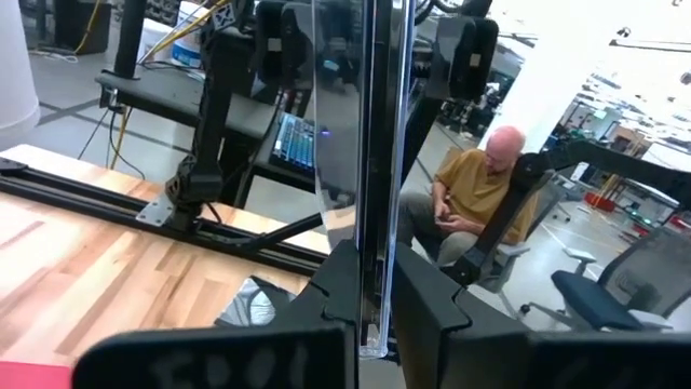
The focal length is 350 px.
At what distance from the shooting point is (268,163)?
1.017m

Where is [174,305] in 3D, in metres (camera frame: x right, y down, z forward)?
(-0.284, 0.175, 0.565)

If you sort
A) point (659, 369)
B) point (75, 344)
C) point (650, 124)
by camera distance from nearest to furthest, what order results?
point (659, 369)
point (75, 344)
point (650, 124)

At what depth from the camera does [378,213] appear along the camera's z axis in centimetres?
9.6

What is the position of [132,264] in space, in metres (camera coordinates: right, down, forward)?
(-0.377, 0.116, 0.605)

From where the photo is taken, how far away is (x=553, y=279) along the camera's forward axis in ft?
8.105

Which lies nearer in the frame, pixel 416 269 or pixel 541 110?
pixel 416 269

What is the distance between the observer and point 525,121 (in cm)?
373.1

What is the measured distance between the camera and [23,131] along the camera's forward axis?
1.107ft

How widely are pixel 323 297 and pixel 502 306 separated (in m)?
2.787

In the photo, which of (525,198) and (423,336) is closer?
(423,336)

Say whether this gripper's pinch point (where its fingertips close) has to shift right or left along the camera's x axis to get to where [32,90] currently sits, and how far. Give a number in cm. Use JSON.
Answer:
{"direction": "left", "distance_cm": 32.9}

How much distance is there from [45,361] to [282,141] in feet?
2.657

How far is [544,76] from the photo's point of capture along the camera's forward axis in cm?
353.3

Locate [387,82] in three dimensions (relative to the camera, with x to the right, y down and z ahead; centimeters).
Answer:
(1.0, -2.9, 8.8)

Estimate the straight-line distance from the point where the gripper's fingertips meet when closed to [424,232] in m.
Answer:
1.916

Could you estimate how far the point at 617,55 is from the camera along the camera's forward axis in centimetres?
406.4

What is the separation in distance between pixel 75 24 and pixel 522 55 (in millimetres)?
4904

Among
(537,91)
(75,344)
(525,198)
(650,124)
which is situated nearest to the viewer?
(75,344)

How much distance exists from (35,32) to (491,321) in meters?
4.628

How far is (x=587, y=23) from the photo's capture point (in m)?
3.297

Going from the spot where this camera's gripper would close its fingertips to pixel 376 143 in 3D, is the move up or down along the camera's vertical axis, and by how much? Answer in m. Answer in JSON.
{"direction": "up", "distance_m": 0.033}

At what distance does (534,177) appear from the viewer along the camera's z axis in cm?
65.4

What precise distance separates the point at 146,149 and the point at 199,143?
2388 mm

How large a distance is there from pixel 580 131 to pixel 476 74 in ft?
16.745

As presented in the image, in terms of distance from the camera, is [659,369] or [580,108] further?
[580,108]

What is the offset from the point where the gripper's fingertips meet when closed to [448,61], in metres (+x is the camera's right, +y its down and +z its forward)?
(0.066, -0.123, 0.155)
